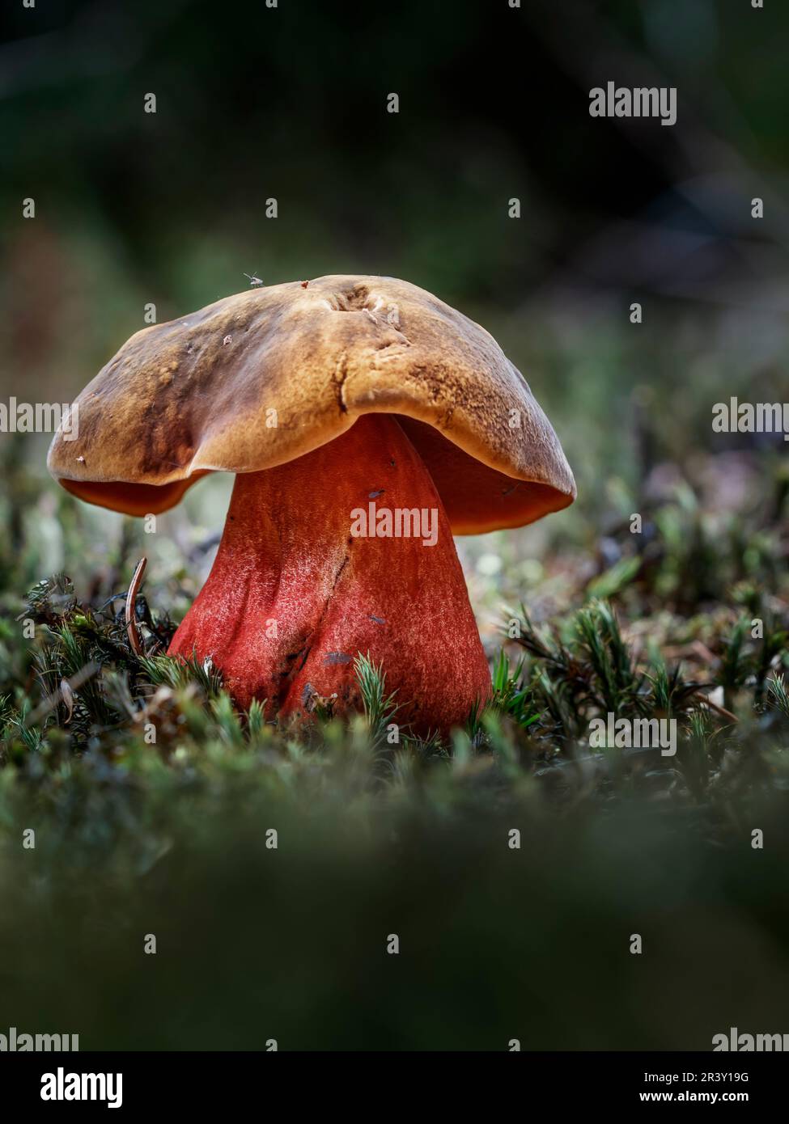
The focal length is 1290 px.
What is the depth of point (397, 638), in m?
0.253
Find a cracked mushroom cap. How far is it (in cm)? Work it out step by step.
Location: (313, 397)
Edges: (79, 397), (538, 406)
Apparent size = sqrt((538 - 79)^2 + (406 - 397)^2) = 459 px
Physical size: about 8.6 cm
Depth = focal length * physical size / apparent size = 1290 * 8.6 / 459 = 24.2 cm
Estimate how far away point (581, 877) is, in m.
0.183
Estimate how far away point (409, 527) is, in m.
0.262
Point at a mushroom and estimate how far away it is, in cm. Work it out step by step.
Location: (327, 483)
Edges: (146, 329), (489, 671)
Apparent size = sqrt((489 - 146)^2 + (671 - 329)^2) = 484 px
Physical size: about 9.4 cm
Depth = focal length * physical size / apparent size = 1290 * 9.4 / 484 = 25.1 cm
